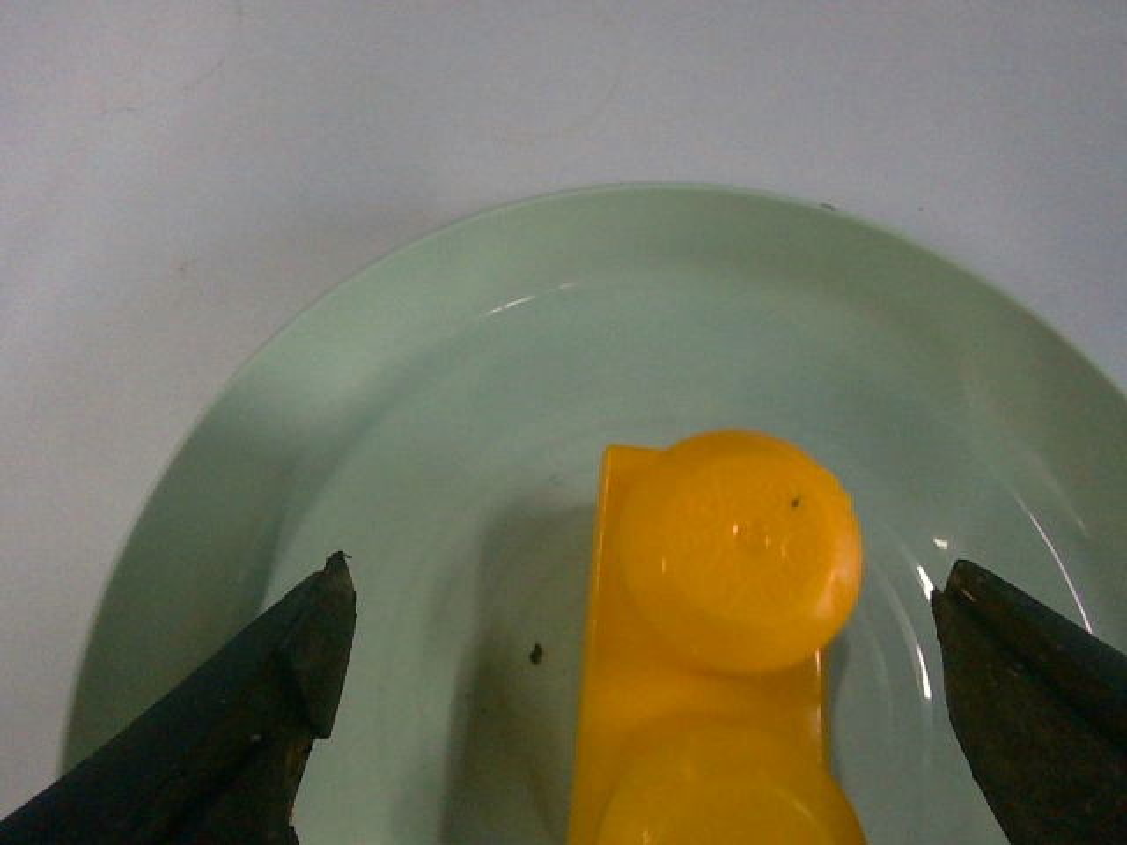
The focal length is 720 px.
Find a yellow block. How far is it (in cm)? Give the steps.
Position in the image: (714, 653)
Edges: (585, 637), (833, 637)
Apparent size = 833 - 585 = 248 px
Physical size ≈ 2.8 cm
Distance from the camera = focal length * physical size / apparent size = 720 * 2.8 / 248 = 8.1 cm
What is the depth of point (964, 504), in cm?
13.1
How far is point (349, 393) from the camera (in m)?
0.13
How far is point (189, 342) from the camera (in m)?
0.14
